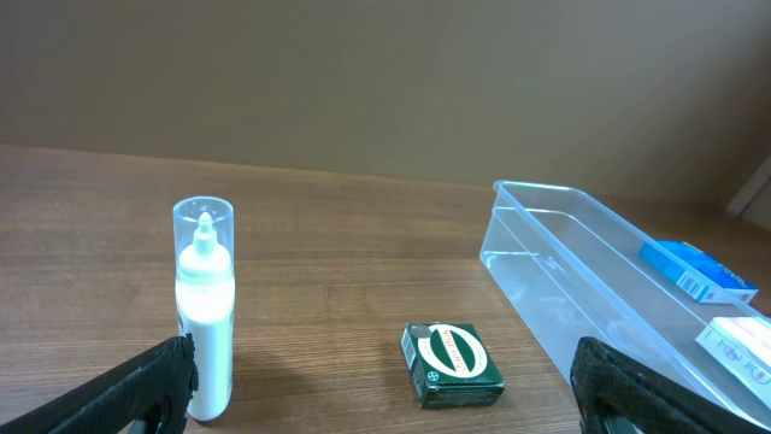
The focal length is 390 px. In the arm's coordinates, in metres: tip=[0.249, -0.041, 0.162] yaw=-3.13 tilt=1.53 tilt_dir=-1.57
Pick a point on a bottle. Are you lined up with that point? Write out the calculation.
Bottle: at (205, 288)
Going straight down, the gripper lands: below the image
Offset right in the image ≈ -0.080 m
Offset up in the image ≈ 0.090 m
Image right, in the arm's axes = (cos(yaw), sin(yaw)) = (cos(-3.13), sin(-3.13)) = (-1.000, -0.012)
Image up, in the arm's axes = (-sin(yaw), cos(yaw)) = (0.012, -1.000)
Move = offset right × image right + offset up × image up = -0.080 × (-1.000, -0.012) + 0.090 × (0.012, -1.000) = (0.081, -0.089) m
Target = tip + move = (0.249, -0.041) + (0.081, -0.089) = (0.330, -0.130) m
Length of the move = √(0.081² + (-0.089)²) = 0.120 m
Lined up (within 0.02 m)? 0.120 ≥ 0.02, so no
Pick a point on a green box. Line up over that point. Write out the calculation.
Green box: at (453, 371)
Going straight down, the gripper lands: below the image
Offset right in the image ≈ 0.081 m
Offset up in the image ≈ 0.132 m
Image right, in the arm's axes = (cos(yaw), sin(yaw)) = (cos(-3.13), sin(-3.13)) = (-1.000, -0.012)
Image up, in the arm's axes = (-sin(yaw), cos(yaw)) = (0.012, -1.000)
Move = offset right × image right + offset up × image up = 0.081 × (-1.000, -0.012) + 0.132 × (0.012, -1.000) = (-0.079, -0.133) m
Target = tip + move = (0.249, -0.041) + (-0.079, -0.133) = (0.170, -0.174) m
Length of the move = √((-0.079)² + (-0.133)²) = 0.155 m
Lined up already (within 0.02 m)? 0.155 ≥ 0.02, so no
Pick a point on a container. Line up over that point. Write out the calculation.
Container: at (582, 287)
Going straight down, the gripper lands: below the image
Offset right in the image ≈ 0.186 m
Offset up in the image ≈ 0.191 m
Image right, in the arm's axes = (cos(yaw), sin(yaw)) = (cos(-3.13), sin(-3.13)) = (-1.000, -0.012)
Image up, in the arm's axes = (-sin(yaw), cos(yaw)) = (0.012, -1.000)
Move = offset right × image right + offset up × image up = 0.186 × (-1.000, -0.012) + 0.191 × (0.012, -1.000) = (-0.184, -0.193) m
Target = tip + move = (0.249, -0.041) + (-0.184, -0.193) = (0.065, -0.234) m
Length of the move = √((-0.184)² + (-0.193)²) = 0.267 m
Lined up already (within 0.02 m)? 0.267 ≥ 0.02, so no
